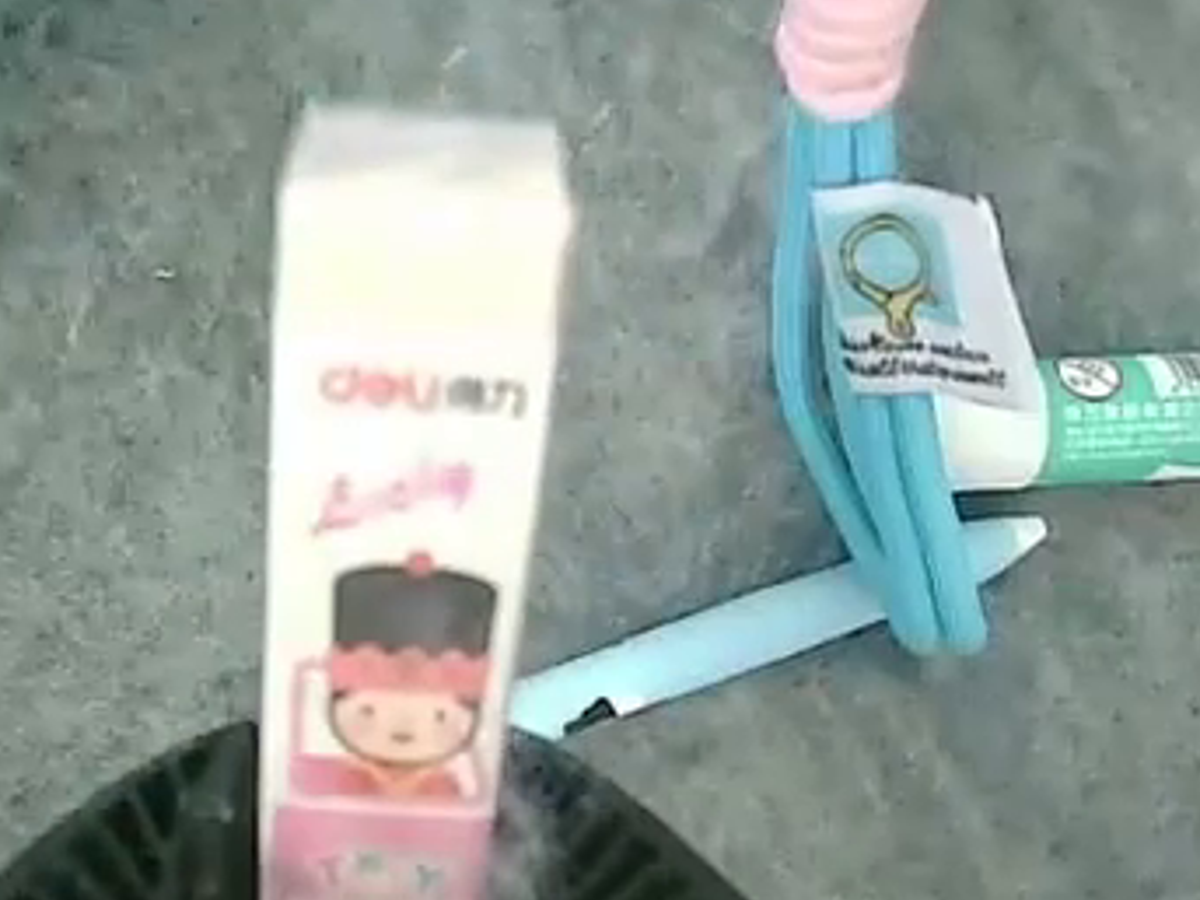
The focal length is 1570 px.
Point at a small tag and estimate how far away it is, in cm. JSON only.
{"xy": [921, 302], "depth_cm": 23.2}
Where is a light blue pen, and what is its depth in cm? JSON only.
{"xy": [806, 614], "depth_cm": 24.3}
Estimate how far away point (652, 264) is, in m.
0.240
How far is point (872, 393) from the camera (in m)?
0.229
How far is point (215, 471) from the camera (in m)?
0.240
